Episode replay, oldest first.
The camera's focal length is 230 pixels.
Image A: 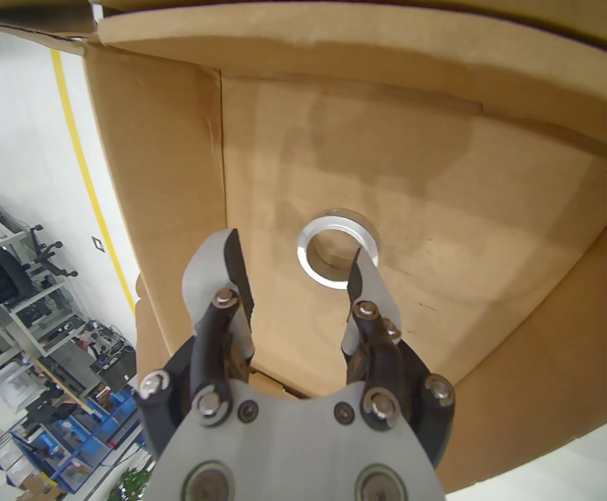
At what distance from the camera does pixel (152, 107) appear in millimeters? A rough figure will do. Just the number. 105
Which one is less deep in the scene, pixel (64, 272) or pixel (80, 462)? pixel (64, 272)
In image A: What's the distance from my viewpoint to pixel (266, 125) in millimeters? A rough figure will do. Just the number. 125
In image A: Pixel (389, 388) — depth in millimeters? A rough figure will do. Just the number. 64
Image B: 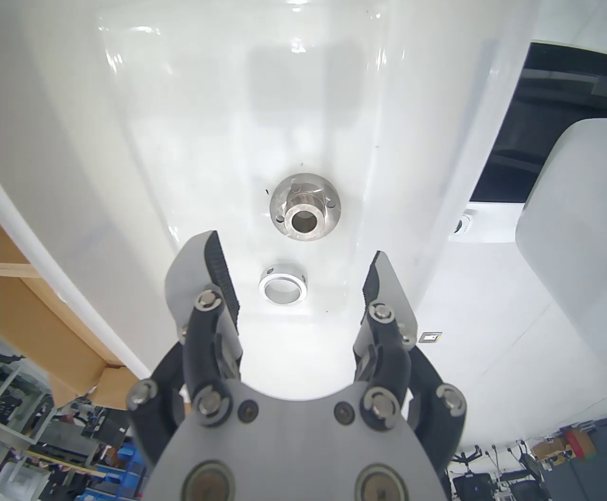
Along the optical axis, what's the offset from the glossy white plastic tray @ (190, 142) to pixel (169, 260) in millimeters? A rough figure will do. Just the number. 72
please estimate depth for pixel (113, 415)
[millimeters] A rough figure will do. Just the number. 2638
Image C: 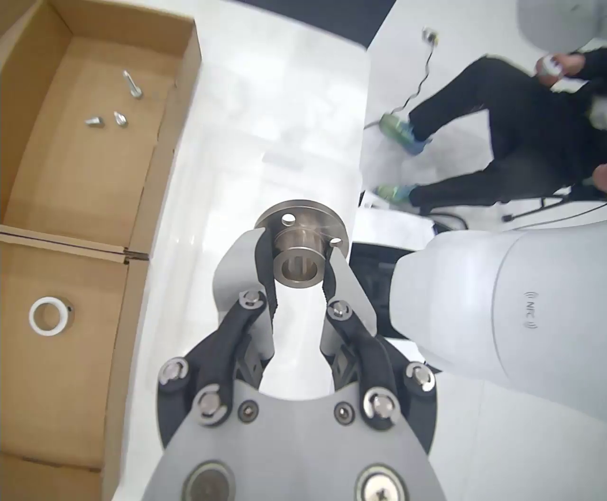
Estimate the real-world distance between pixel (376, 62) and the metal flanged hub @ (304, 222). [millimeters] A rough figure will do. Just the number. 1680
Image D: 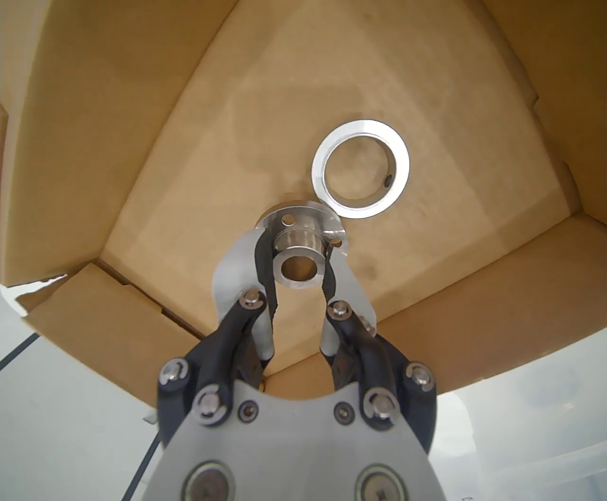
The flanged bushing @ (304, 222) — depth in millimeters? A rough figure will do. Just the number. 125
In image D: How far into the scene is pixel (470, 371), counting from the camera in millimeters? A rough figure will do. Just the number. 114
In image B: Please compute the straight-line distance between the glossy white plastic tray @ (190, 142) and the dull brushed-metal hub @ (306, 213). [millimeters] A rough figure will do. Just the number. 98
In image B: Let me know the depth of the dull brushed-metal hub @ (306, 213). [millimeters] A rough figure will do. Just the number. 169
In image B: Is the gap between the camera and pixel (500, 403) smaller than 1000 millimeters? no
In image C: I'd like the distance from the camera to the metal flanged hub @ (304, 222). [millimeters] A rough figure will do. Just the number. 121
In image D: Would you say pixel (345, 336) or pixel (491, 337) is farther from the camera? pixel (491, 337)
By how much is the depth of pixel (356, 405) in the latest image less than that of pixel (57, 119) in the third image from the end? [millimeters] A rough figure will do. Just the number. 89
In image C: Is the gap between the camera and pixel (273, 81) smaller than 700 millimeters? yes
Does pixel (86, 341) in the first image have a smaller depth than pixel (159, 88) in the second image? no
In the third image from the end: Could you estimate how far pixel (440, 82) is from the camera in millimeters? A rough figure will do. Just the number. 129
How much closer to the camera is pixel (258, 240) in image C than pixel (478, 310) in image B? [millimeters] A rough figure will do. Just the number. 1204
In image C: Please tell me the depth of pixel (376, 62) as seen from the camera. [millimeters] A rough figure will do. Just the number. 1284
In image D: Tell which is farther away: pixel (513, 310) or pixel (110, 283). pixel (110, 283)
